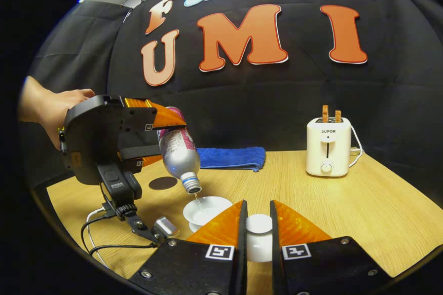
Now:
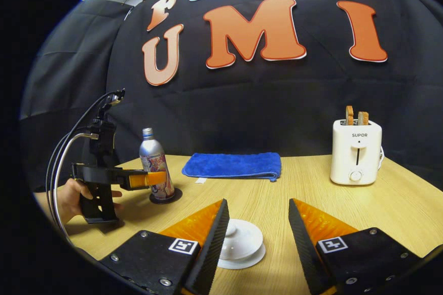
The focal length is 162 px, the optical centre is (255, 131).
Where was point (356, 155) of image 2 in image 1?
[326, 149]
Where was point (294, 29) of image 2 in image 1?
[278, 34]
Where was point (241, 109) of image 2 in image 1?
[230, 108]
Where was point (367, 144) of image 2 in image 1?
[335, 139]
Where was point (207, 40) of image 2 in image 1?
[200, 45]
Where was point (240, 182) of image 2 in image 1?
[227, 172]
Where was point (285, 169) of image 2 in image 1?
[269, 161]
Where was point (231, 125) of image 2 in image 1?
[222, 122]
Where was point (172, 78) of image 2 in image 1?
[169, 79]
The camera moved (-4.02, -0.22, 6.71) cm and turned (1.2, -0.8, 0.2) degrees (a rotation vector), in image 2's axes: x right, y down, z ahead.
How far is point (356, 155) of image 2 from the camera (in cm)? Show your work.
Same point in image 1: (326, 149)
Lens distortion: too large to triangulate
Depth ≈ 30.5 cm
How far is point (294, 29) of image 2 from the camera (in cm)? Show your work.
Same point in image 1: (278, 34)
Lens distortion: too large to triangulate
Depth ≈ 43.4 cm
